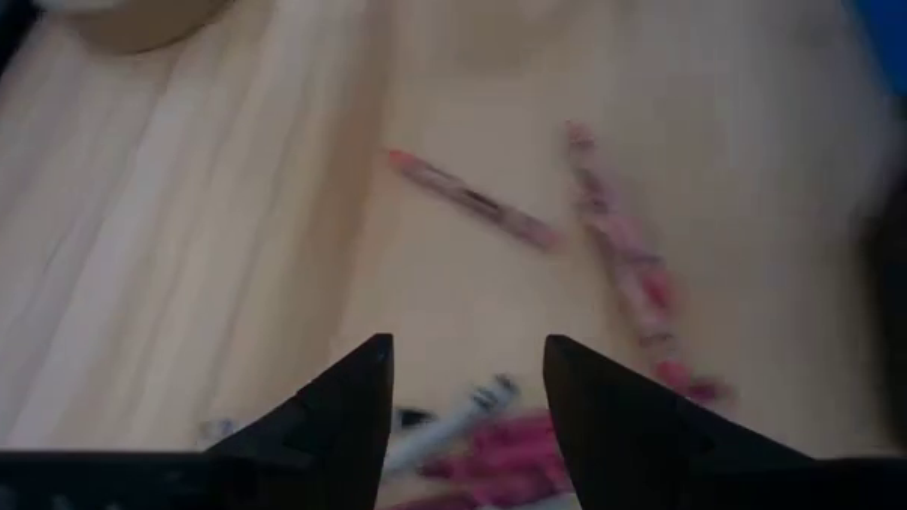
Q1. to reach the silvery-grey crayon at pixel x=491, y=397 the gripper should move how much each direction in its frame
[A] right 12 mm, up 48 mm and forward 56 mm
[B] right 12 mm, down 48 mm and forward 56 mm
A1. [B] right 12 mm, down 48 mm and forward 56 mm

